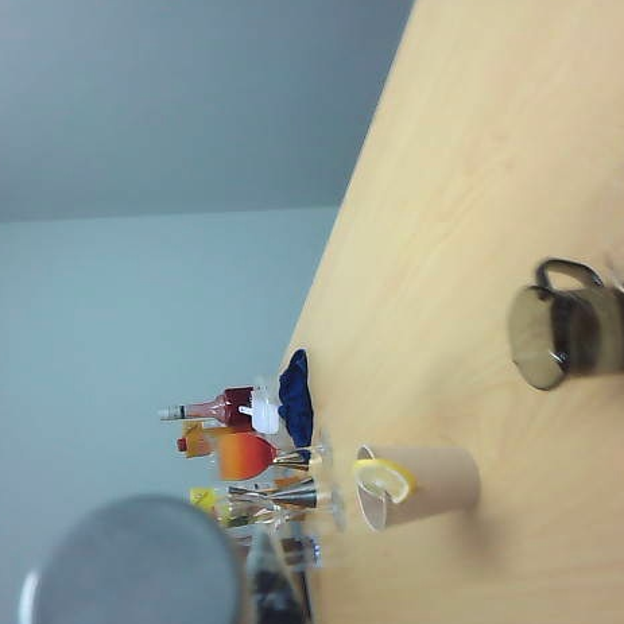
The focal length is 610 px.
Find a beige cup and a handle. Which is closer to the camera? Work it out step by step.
Beige cup: pixel (445, 473), depth ≈ 54.0 cm
Handle: pixel (565, 267), depth ≈ 36.7 cm
Depths: 36.7 < 54.0
Closer: handle
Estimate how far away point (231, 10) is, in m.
1.864
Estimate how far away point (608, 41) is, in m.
0.356
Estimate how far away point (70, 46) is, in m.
1.933
